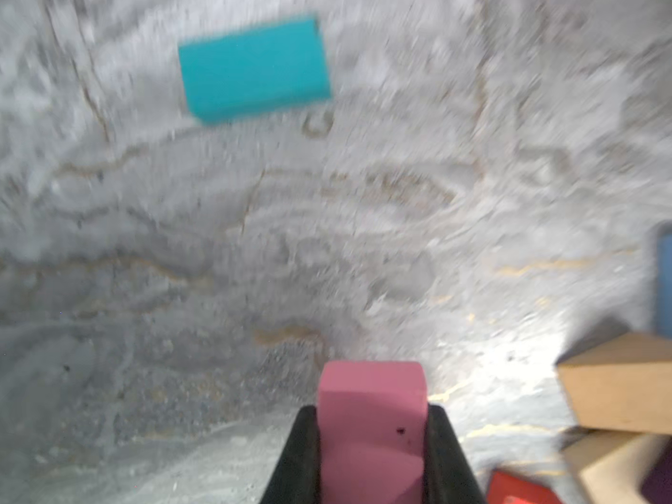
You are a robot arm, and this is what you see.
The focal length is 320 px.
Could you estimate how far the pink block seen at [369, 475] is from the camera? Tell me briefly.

The distance from the camera to the pink block seen at [369, 475] is 8.5 centimetres.

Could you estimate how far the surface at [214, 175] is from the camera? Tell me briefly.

The distance from the camera to the surface at [214, 175] is 15.5 centimetres.

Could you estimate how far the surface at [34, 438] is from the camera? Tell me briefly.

The distance from the camera to the surface at [34, 438] is 16.7 centimetres.

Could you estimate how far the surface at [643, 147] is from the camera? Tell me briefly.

The distance from the camera to the surface at [643, 147] is 12.8 centimetres.

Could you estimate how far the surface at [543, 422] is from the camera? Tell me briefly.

The distance from the camera to the surface at [543, 422] is 13.6 centimetres.

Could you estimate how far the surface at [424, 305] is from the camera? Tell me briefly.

The distance from the camera to the surface at [424, 305] is 14.3 centimetres.

